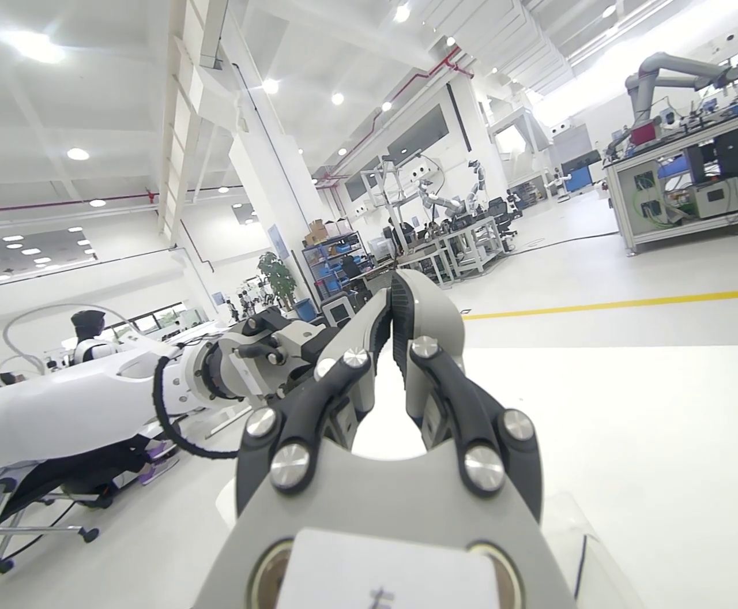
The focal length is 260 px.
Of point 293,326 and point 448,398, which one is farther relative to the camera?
point 293,326

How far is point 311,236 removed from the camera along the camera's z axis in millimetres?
4927

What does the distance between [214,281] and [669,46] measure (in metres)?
10.117

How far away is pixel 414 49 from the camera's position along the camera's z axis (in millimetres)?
5502

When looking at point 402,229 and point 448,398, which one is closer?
point 448,398

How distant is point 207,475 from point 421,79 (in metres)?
8.226

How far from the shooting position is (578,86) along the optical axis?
5.875 m

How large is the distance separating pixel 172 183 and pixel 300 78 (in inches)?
150.34

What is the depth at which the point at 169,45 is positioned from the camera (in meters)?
3.928

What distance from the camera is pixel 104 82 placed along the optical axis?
413.5cm

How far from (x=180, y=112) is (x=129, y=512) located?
6.020 m

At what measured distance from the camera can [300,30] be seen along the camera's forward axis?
451.8 centimetres

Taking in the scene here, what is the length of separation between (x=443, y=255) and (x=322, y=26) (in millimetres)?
4344

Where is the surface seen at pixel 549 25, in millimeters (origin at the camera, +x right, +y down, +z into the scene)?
(3524, -5792, 5728)

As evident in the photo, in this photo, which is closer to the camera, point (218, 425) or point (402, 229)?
point (218, 425)

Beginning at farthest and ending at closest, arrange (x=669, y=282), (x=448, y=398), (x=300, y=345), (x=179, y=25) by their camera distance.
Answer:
(x=179, y=25) > (x=669, y=282) > (x=300, y=345) > (x=448, y=398)

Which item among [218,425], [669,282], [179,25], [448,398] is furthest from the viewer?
[179,25]

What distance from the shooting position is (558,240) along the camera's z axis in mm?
4138

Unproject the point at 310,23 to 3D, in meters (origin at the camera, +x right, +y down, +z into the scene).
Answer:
(-1.323, -4.284, 4.225)

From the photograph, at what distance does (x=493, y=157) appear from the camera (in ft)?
21.235

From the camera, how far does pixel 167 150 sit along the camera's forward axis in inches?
217.95

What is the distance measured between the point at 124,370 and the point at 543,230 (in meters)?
5.874

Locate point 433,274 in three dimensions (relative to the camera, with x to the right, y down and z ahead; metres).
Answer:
(0.783, -0.197, 4.734)
